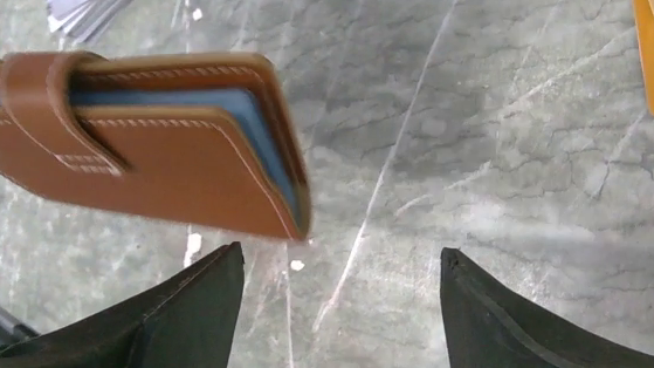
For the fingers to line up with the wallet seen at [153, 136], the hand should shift 4.4 centimetres left.
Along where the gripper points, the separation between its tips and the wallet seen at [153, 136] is 0.8 centimetres.
